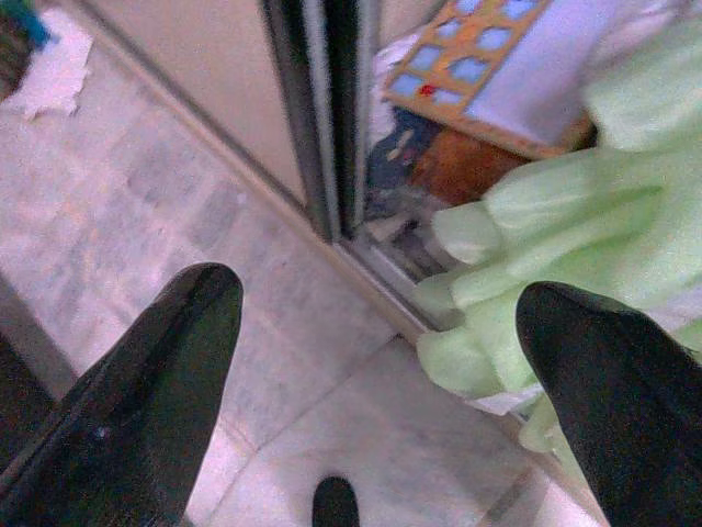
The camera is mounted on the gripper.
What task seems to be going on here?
Possibly handling a hanging cloth

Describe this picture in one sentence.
Black gripper fingers reach over a pale tiled floor near a dark-framed sliding door, with ruffled light green fabric on the right and assorted items behind it.

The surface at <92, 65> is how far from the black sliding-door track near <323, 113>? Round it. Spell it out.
Seventy-three centimetres

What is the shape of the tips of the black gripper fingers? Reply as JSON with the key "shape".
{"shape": "rounded"}

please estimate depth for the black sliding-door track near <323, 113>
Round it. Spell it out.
Thirty-seven centimetres

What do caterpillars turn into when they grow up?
Caterpillars turn into butterflies or moths.

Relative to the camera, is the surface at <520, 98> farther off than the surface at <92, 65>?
No

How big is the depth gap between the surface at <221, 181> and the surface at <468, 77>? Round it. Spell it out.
Thirty-nine centimetres

